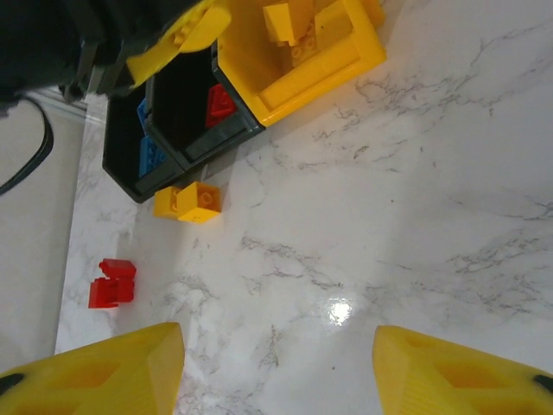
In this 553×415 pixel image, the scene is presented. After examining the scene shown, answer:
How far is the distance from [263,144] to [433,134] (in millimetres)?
170

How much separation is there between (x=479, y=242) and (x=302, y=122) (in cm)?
18.3

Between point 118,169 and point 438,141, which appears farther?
point 118,169

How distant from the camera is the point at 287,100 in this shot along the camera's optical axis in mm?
288

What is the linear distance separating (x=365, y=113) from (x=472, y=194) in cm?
10.5

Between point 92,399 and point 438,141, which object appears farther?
point 438,141

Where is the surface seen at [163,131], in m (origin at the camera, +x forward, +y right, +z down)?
(0.365, -0.121, -0.084)

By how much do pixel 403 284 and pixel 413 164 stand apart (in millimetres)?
84

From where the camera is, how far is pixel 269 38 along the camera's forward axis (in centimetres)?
34.0

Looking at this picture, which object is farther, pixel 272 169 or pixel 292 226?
pixel 272 169

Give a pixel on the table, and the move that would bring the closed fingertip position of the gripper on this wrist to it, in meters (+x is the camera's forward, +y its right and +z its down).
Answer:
[415, 216], offset (0.138, 0.094, -0.032)

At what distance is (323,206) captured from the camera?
0.285 meters

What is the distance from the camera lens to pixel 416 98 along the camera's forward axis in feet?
0.809

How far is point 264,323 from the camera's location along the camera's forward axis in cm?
30.5

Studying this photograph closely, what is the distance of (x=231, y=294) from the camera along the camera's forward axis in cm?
34.3

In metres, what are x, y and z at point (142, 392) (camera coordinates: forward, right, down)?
(0.068, -0.027, 0.037)

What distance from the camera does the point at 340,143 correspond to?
0.937ft

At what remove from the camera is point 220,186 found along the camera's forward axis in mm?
388
